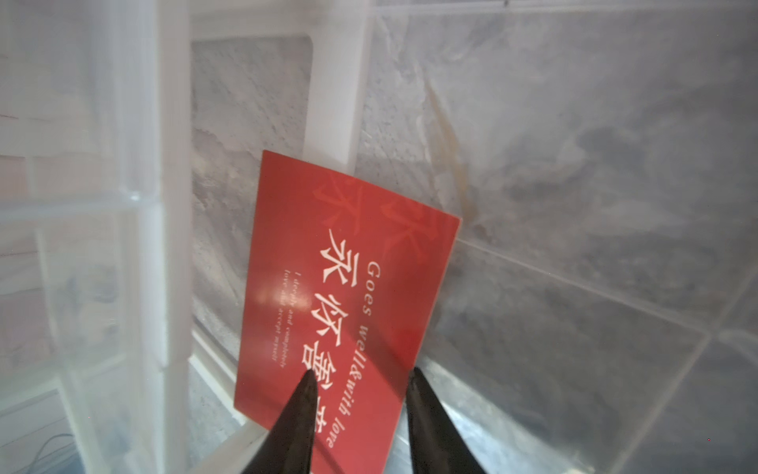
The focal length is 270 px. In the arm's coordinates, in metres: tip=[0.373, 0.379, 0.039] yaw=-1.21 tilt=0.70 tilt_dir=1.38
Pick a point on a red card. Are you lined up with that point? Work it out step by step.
Red card: at (351, 249)
Spot straight below the gripper: (387, 364)
Gap right in the image ≈ -0.015 m
Gap up in the image ≈ 0.043 m
Image right, in the arm's axes = (cos(yaw), sin(yaw)) = (cos(-1.21), sin(-1.21)) = (0.353, -0.936)
Image up, in the arm's axes = (-sin(yaw), cos(yaw)) = (0.936, 0.353)
Move = gap right × image right + gap up × image up = -0.015 × (0.353, -0.936) + 0.043 × (0.936, 0.353) = (0.035, 0.029) m
Goal = tip + move = (0.373, 0.379) + (0.035, 0.029) = (0.408, 0.408) m
Distance to move = √(0.035² + 0.029²) = 0.045 m
Lined up (within 0.02 m)? 0.045 ≥ 0.02, so no
